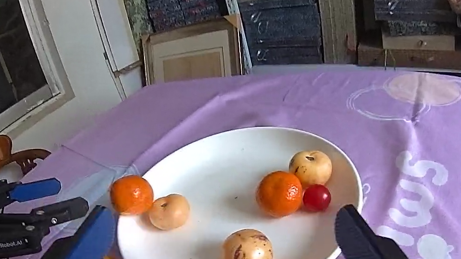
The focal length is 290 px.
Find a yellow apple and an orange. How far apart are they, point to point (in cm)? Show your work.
Yellow apple: pixel (310, 166), depth ≈ 28.1 cm
Orange: pixel (133, 194), depth ≈ 27.8 cm
Difference across the image ≈ 18.2 cm
Depth difference = 28.1 − 27.8 = 0.3 cm
Total distance = √(difference across the image² + depth difference²) = √(18.2² + 0.3²) = 18.2 cm
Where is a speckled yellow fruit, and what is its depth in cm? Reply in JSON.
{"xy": [247, 253], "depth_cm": 21.2}
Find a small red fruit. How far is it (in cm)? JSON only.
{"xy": [316, 198], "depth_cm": 25.9}
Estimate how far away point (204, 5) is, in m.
1.489
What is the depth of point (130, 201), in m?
0.276
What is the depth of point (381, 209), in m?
0.255
